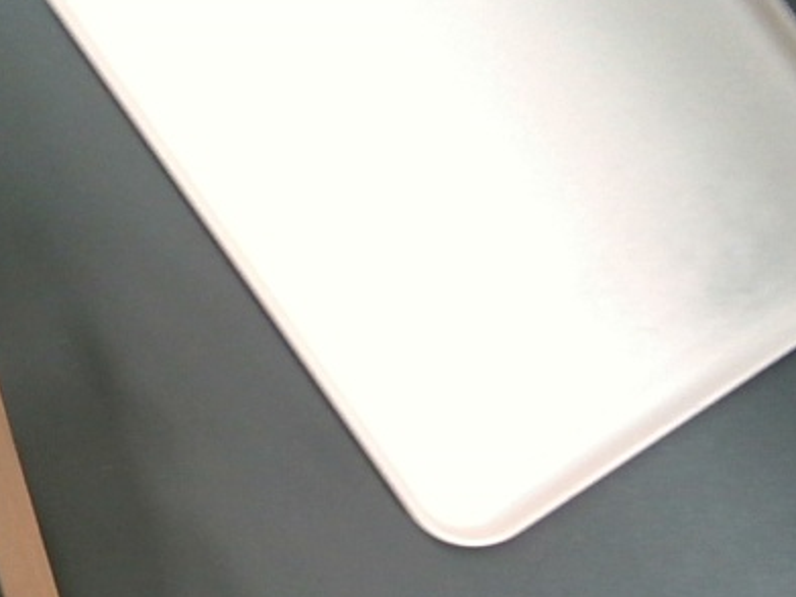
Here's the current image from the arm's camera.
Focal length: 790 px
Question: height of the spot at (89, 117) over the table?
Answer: Approximately 0 millimetres.

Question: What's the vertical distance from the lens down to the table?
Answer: Approximately 391 millimetres.

